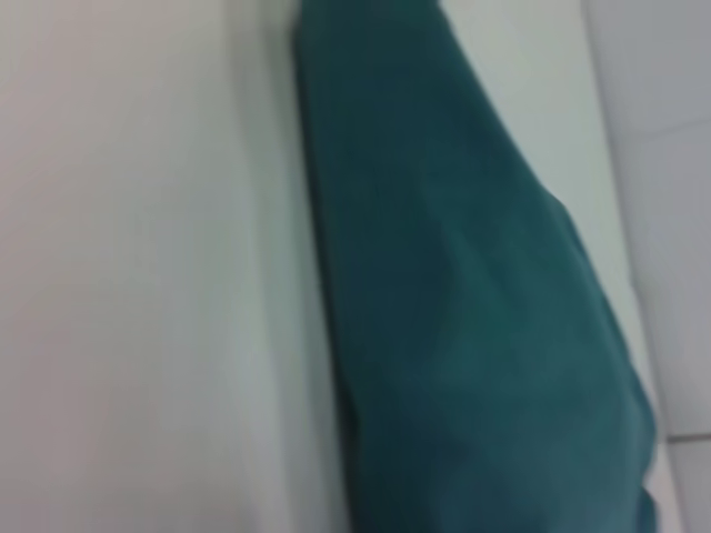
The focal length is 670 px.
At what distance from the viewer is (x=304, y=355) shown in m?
0.221

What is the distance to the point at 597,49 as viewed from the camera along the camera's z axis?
93.4 cm

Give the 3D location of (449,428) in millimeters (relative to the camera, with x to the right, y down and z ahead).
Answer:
(31, 49, 211)

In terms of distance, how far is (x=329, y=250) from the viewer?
0.232 m

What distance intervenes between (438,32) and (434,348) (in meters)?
0.107

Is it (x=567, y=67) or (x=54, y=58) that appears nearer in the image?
(x=54, y=58)

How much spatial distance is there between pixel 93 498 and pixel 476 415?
0.116 metres

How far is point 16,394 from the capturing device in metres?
0.136

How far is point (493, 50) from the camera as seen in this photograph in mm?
504

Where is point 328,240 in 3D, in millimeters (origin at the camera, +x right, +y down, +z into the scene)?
(-7, -11, 232)

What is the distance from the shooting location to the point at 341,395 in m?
0.233

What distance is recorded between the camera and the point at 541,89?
2.021 ft

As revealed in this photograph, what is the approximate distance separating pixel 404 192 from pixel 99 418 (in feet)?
0.390

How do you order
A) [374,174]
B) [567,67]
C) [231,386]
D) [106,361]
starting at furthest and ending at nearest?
[567,67] > [374,174] > [231,386] > [106,361]

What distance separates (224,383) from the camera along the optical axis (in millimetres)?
187

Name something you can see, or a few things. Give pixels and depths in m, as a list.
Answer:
- shirt [468,300]: 0.217 m

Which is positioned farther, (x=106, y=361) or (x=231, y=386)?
(x=231, y=386)

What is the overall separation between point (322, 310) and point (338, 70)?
0.276 ft
